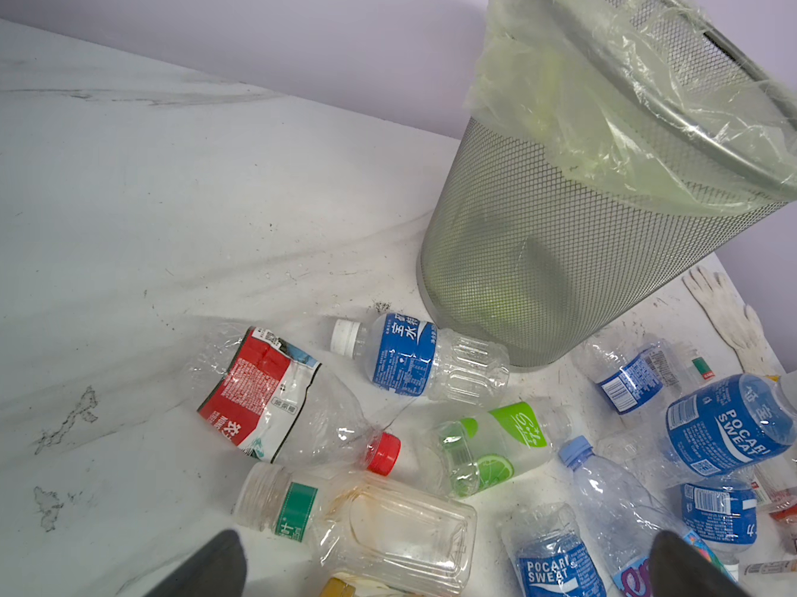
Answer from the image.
- How far is the blue-label bottle at (402, 357) from where the fingertips are?
[1] 25 cm
[2] 36 cm
[3] 18 cm
[4] 12 cm
- 1
